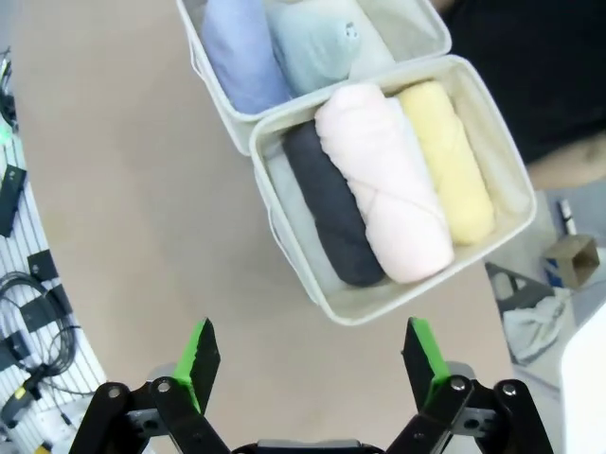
The yellow towel @ <445, 161> to pixel <362, 135>, how far?
(A) 14.2 cm
(B) 30.8 cm
(A)
The dark grey towel @ <331, 209> is less than 90 cm from camera, true?
(A) Yes
(B) No
(A)
Measure the lavender-blue towel @ <238, 52> to the pink towel @ <383, 181>, straight line.
(A) 10.7 cm
(B) 15.3 cm
(C) 21.8 cm
(D) 31.2 cm
(C)
Could you estimate how far the grey-green towel @ <317, 48> is from the camera?
(A) 30.9 cm
(B) 16.5 cm
(C) 8.8 cm
(A)
What's the as-the-crow-flies distance from pixel <164, 73> to pixel <151, 404>?
(A) 70.9 cm
(B) 48.2 cm
(B)
How far back from the lens is the lavender-blue towel @ <238, 52>?
(A) 35.0 cm
(B) 74.5 cm
(C) 158.5 cm
(A)
Given pixel <373, 288> and the pink towel @ <383, 181>, return the one farther from the camera.
(A) the pink towel @ <383, 181>
(B) pixel <373, 288>
(B)
